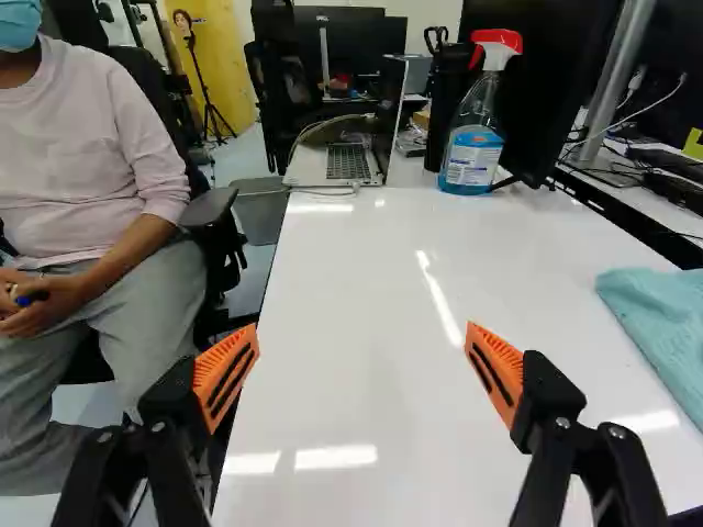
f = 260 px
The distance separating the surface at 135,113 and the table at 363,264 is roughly 23 in.
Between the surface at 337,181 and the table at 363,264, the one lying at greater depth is the surface at 337,181.
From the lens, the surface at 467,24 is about 25 in away.
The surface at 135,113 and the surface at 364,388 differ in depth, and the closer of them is the surface at 364,388.
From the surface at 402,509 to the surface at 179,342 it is 21 in.
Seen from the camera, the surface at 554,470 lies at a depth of 3 in.
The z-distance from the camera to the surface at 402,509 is 7 in.
